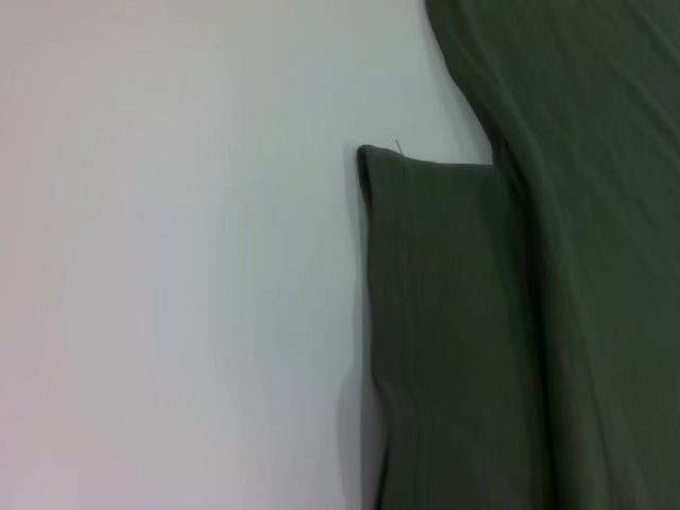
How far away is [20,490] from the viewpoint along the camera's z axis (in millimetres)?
154

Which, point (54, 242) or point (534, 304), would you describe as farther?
point (534, 304)

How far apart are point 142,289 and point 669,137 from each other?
1.307 ft

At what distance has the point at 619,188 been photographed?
0.378 m

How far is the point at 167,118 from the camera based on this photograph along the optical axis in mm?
224

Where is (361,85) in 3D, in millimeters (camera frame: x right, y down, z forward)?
(13, -78, 291)

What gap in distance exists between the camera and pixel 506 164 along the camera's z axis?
317 millimetres

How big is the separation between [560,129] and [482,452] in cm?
21.2

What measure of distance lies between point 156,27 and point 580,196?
0.231 m

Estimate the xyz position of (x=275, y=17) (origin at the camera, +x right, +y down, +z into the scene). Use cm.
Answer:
(-2.4, -10.3, 27.9)

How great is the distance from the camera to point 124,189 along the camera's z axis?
0.666 feet

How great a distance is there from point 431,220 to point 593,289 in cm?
9.9

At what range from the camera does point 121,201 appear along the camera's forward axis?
0.657 ft

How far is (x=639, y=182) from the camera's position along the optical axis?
39.5 centimetres

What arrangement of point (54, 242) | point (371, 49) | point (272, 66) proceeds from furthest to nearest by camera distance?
point (371, 49)
point (272, 66)
point (54, 242)

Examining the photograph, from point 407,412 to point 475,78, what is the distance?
7.69 inches

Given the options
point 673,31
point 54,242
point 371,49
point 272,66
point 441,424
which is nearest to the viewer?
point 54,242

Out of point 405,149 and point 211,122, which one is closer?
point 211,122

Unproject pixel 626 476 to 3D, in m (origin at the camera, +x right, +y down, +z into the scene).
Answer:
(0.120, 0.089, 0.268)

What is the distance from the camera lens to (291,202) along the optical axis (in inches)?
9.38

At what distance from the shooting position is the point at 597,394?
27.5 cm

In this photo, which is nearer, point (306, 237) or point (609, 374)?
point (306, 237)

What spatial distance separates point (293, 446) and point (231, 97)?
130 mm
